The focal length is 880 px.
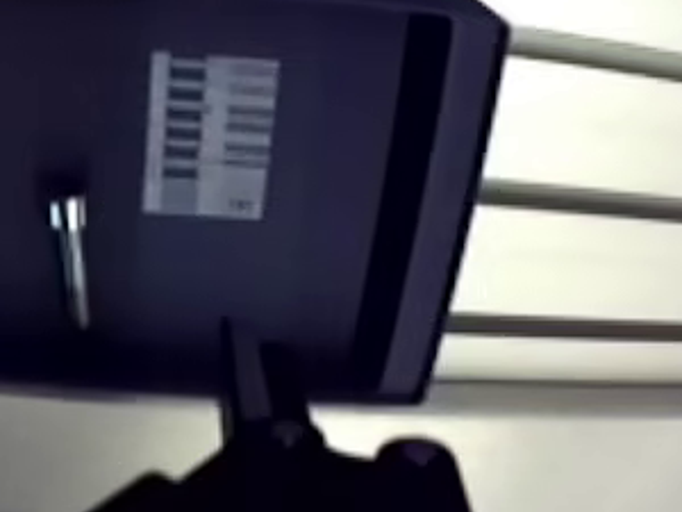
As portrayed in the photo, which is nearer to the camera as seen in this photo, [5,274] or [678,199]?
[5,274]

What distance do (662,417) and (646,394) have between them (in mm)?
11

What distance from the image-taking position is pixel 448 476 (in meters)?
0.118

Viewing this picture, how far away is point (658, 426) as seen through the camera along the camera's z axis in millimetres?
327

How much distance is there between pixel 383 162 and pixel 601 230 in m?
0.087

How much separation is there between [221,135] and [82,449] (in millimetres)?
126

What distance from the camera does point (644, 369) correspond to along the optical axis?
1.077 ft

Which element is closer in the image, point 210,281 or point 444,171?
point 444,171

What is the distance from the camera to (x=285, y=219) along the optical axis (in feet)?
0.869

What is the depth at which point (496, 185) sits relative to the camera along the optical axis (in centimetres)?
28.4

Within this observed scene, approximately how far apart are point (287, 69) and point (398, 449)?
146 mm

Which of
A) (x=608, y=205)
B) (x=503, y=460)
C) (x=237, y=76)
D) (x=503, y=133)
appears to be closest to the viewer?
(x=237, y=76)

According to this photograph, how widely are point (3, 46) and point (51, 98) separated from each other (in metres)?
0.021

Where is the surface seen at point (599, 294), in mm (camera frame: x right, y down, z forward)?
(94, 14, 306)

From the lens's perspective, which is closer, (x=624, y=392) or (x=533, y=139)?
(x=533, y=139)

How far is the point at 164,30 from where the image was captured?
23.2 cm

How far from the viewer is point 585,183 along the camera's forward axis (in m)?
0.282

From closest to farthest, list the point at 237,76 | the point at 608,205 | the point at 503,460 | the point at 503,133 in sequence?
the point at 237,76
the point at 503,133
the point at 608,205
the point at 503,460

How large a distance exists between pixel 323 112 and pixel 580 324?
0.133 meters

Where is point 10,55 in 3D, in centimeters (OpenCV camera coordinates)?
(-9.2, -5.7, 22.8)

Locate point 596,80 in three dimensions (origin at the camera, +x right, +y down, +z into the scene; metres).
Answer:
(0.083, -0.054, 0.265)

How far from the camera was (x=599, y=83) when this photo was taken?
266 millimetres

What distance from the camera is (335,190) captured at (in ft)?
0.861
